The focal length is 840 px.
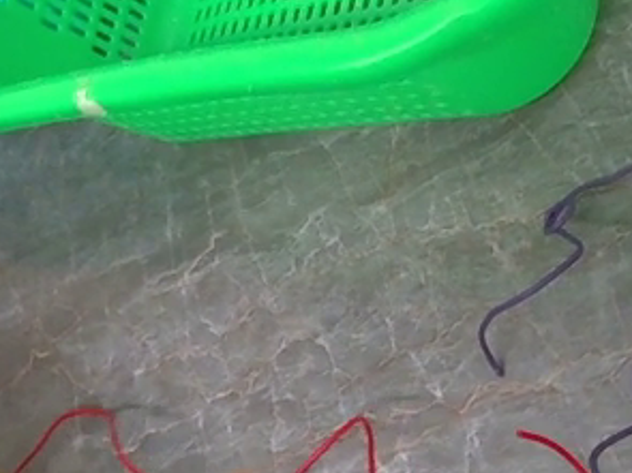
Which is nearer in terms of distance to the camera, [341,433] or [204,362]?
[341,433]

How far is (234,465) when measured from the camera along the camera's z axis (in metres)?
0.294

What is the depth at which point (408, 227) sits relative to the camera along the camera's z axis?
0.288 meters

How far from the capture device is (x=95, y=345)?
0.352m

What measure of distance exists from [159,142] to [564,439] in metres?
0.219

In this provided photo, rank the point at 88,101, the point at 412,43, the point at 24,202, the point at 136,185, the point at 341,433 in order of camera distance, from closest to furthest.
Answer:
1. the point at 412,43
2. the point at 88,101
3. the point at 341,433
4. the point at 136,185
5. the point at 24,202

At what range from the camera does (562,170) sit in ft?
0.869

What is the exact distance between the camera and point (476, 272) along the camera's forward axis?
26.9 cm

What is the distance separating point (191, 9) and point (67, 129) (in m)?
0.088

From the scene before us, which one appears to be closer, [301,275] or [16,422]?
[301,275]

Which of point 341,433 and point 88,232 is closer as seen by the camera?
point 341,433

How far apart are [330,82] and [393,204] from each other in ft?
0.322

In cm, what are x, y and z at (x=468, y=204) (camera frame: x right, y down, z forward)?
(5.0, -1.1, 27.9)

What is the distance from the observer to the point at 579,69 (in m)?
0.273

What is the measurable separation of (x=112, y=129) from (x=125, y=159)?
0.021 metres

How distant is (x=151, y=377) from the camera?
12.95 inches

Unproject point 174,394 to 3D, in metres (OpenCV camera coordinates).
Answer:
(-0.054, 0.061, 0.320)

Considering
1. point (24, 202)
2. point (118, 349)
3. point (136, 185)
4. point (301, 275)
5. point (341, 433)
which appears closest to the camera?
point (341, 433)

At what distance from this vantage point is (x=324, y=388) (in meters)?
0.285

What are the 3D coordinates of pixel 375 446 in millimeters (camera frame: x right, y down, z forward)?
(19, 67, 268)

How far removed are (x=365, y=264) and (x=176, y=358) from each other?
87mm

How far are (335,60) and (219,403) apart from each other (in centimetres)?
15.4

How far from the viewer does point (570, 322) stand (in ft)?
0.812
